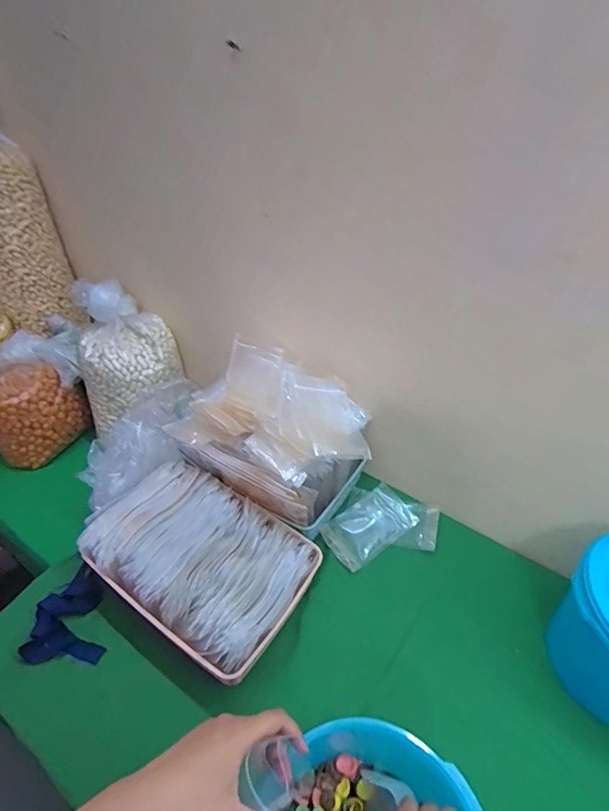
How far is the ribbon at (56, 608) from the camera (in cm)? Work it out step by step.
Opposite edges: (84, 563), (84, 662)
Physical span ≈ 15.3 cm
Span in pixels = 662 − 563 = 99 px
Focal length ≈ 450 px
Distance from the camera = focal length × physical span / span in pixels = 450 × 15.3 / 99 = 69.5 cm
